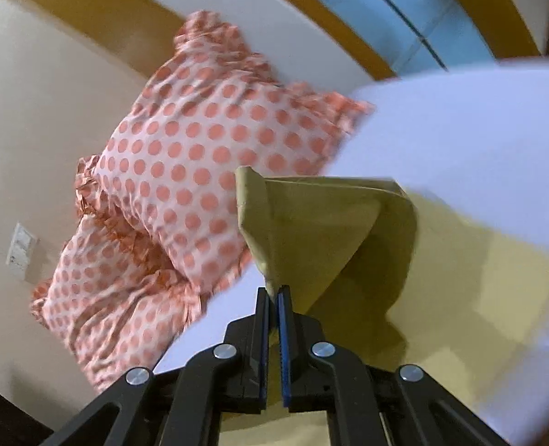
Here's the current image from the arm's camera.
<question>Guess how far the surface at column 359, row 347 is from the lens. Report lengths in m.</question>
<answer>0.151 m.</answer>
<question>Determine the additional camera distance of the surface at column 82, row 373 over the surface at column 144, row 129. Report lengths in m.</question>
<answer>My estimate is 0.268 m.</answer>
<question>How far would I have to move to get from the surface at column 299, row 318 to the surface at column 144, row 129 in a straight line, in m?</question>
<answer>Just about 0.443 m.</answer>
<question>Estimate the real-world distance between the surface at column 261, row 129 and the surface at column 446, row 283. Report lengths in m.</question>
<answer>My estimate is 0.321 m.</answer>
